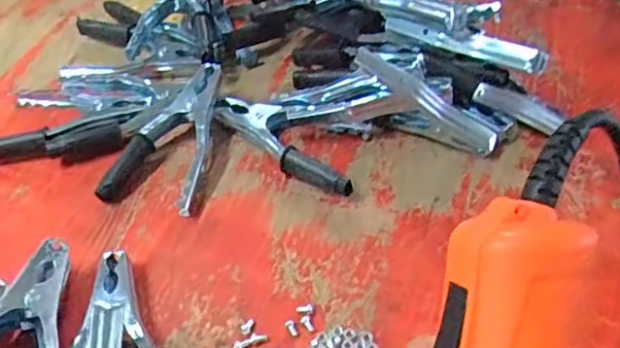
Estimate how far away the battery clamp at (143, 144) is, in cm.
49.8
